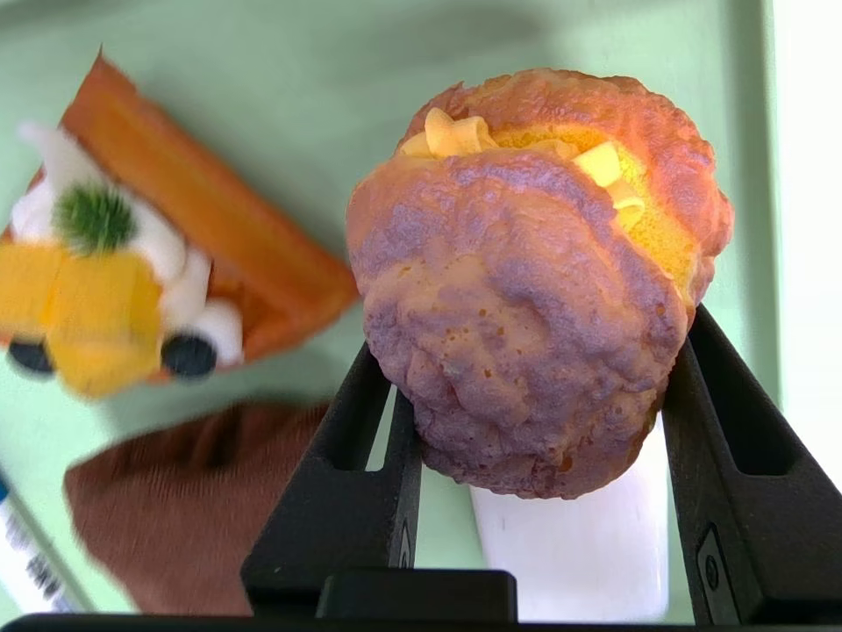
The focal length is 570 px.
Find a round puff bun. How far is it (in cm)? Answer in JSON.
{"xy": [531, 297], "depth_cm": 8.7}
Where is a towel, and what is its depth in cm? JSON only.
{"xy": [172, 497], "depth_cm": 15.0}
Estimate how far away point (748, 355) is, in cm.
17.9
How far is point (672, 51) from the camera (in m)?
0.148
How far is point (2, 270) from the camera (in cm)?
12.7
